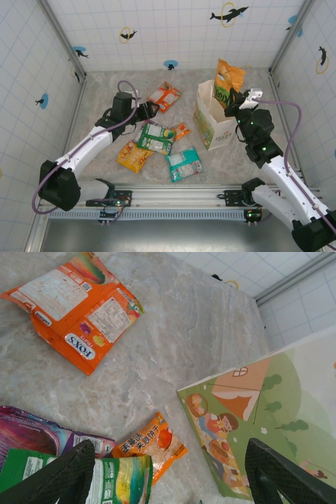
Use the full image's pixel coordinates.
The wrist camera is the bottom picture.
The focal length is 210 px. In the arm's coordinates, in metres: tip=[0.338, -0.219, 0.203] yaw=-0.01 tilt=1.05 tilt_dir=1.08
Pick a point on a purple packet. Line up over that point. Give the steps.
Purple packet: pixel (31, 433)
Going straight down, the gripper lands at: (64, 459)
Offset right in the image ≈ -0.041 m
Offset up in the image ≈ 0.024 m
Image right, in the arm's axes = (cos(yaw), sin(yaw)) = (cos(-0.01), sin(-0.01)) = (1.000, -0.010)
Image up, in the arm's axes = (-sin(yaw), cos(yaw)) = (0.010, 1.000)
Move = offset right × image right + offset up × image up = -0.041 × (1.000, -0.010) + 0.024 × (0.010, 1.000) = (-0.041, 0.024) m
Goal = tip + move = (0.338, -0.219) + (-0.041, 0.024) = (0.297, -0.195) m
Length of the move = √((-0.041)² + 0.024²) = 0.048 m
Lined up before the move (within 0.02 m)? 0.048 ≥ 0.02, so no
